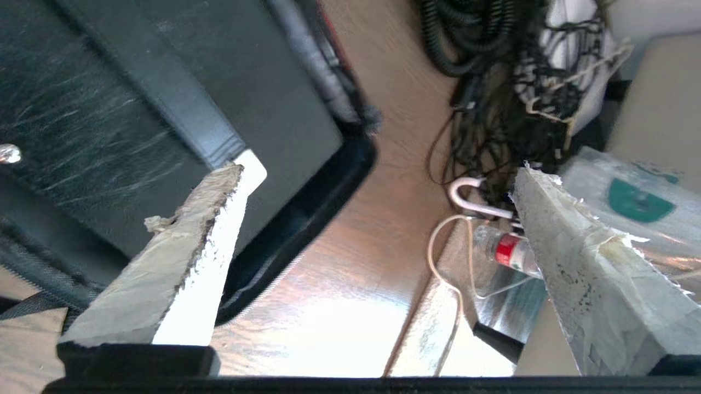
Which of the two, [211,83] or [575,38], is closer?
[211,83]

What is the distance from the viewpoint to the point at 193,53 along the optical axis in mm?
193

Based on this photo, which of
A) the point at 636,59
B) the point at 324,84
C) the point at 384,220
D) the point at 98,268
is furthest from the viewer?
the point at 636,59

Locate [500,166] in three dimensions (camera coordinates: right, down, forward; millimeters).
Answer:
(305, -69, 737)

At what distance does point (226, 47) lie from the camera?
0.673ft

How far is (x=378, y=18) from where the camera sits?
1.489ft

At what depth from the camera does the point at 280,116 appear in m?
0.24

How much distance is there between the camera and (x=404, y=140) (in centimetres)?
54.3

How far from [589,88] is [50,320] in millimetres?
950

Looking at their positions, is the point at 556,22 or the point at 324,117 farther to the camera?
the point at 556,22

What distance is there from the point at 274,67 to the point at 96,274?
15.7 centimetres

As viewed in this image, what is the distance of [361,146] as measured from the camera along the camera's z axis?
11.15 inches

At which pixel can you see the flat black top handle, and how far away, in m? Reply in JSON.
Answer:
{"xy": [181, 109], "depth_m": 0.188}

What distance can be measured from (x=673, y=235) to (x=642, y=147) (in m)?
0.28

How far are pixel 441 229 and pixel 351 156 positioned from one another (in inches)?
17.04

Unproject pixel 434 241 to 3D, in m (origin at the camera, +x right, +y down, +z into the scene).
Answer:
(0.150, 0.077, 0.663)

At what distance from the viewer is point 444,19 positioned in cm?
50.3

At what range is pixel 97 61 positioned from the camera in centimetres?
16.8
